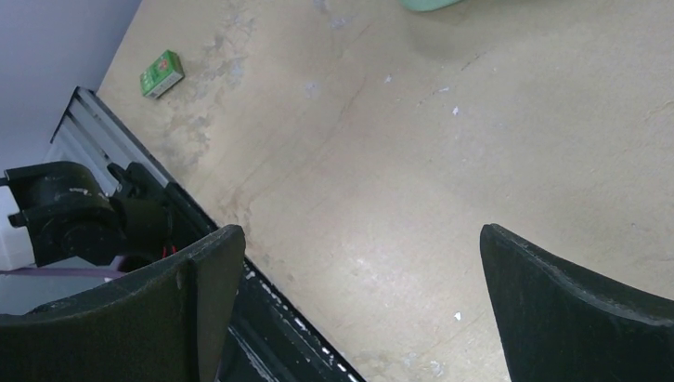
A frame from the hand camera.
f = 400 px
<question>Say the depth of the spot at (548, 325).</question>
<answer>about 9.3 cm</answer>
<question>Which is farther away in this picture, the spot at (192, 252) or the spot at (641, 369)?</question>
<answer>the spot at (192, 252)</answer>
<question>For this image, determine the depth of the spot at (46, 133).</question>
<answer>about 62.9 cm</answer>
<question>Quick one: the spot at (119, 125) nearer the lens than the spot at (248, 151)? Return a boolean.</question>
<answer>false</answer>
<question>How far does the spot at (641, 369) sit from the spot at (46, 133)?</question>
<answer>about 75.4 cm</answer>
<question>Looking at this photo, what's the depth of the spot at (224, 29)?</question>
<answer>about 48.3 cm</answer>
